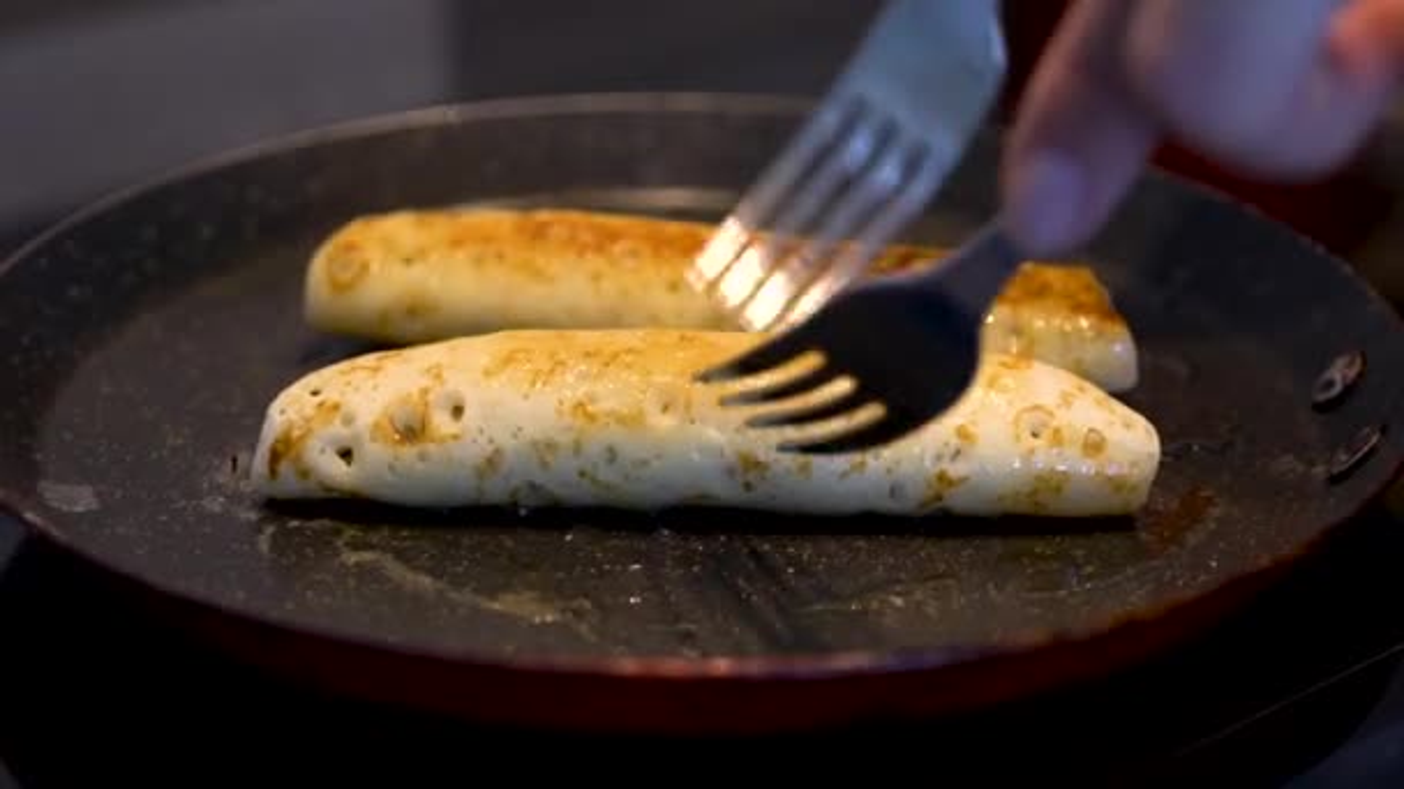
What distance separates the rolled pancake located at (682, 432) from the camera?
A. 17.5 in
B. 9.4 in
A. 17.5 in
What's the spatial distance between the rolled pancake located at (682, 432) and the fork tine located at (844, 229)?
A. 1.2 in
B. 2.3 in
B. 2.3 in
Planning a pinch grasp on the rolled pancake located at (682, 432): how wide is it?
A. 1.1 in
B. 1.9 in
A. 1.1 in
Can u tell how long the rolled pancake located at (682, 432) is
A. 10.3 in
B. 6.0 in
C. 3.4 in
B. 6.0 in
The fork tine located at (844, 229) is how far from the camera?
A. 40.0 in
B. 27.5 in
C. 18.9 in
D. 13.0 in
C. 18.9 in
